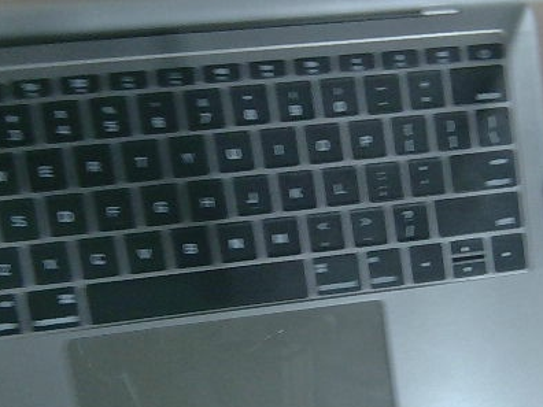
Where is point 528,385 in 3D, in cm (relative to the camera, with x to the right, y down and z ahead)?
(12.5, 8.9, 30.0)

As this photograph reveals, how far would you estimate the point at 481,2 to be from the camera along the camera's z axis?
30.1 centimetres

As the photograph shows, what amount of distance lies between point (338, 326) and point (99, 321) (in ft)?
0.351

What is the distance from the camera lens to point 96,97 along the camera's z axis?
0.285 metres

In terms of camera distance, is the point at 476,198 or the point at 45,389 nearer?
the point at 45,389

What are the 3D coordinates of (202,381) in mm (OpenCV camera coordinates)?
(-31, 80, 283)

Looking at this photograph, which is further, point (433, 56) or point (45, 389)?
point (433, 56)

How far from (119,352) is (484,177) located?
7.37 inches

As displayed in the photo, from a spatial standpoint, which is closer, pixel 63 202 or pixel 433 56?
pixel 63 202

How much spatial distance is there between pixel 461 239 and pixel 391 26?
104mm

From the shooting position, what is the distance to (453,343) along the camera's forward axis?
0.966ft

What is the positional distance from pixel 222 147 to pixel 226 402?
0.377 ft

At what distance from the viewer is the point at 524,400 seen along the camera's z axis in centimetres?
29.9

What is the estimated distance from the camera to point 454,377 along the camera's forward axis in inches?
11.56

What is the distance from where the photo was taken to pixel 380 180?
0.292 m

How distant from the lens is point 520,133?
1.002 feet

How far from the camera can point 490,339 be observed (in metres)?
0.297

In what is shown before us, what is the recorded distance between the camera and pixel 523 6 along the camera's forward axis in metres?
0.310

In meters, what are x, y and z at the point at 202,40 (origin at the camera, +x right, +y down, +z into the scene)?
(-0.031, -0.072, 0.292)

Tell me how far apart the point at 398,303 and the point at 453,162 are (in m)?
0.071

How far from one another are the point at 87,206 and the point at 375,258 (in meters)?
0.130
